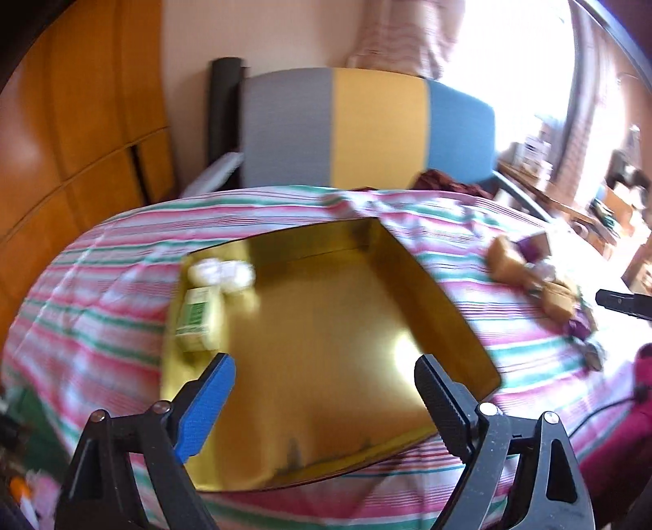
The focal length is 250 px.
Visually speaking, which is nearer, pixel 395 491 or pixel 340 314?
pixel 395 491

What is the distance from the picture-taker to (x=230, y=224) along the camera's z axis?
43.1 cm

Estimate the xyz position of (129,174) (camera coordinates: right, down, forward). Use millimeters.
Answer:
(-839, -478, 760)

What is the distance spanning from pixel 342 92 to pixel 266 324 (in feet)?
3.049

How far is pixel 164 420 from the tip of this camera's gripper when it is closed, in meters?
0.087

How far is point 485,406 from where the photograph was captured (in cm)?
6.6

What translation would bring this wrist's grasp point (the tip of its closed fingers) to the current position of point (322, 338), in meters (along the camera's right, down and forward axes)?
(-0.001, 0.022, 0.131)

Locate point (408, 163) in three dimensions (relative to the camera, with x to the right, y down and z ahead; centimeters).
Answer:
(34.1, -49.4, 88.8)

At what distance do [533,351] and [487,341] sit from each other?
0.274 ft

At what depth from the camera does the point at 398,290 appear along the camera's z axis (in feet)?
1.015

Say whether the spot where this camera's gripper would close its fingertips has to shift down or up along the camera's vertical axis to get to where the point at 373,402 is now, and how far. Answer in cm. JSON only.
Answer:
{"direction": "down", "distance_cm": 7.3}

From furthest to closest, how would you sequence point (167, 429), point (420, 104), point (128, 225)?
point (420, 104) → point (128, 225) → point (167, 429)

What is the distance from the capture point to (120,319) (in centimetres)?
26.9

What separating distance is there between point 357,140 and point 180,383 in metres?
0.962

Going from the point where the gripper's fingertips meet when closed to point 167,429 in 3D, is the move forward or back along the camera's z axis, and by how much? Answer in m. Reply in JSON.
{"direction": "back", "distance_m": 0.072}

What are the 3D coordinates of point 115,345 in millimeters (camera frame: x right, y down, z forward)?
(-277, 79, 239)

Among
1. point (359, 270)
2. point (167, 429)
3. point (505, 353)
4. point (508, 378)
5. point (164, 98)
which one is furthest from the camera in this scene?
point (164, 98)

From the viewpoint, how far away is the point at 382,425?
0.634 ft

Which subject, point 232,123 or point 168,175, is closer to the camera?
point 232,123

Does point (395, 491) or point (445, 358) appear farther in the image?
point (445, 358)

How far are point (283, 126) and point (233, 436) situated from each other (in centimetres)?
99.7

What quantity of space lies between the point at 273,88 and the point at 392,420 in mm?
1090

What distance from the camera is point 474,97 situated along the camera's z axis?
2.347ft

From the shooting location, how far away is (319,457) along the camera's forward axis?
0.568 feet

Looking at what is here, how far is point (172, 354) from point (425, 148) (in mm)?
1055

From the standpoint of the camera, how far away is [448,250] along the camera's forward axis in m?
0.381

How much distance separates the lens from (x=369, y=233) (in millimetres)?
352
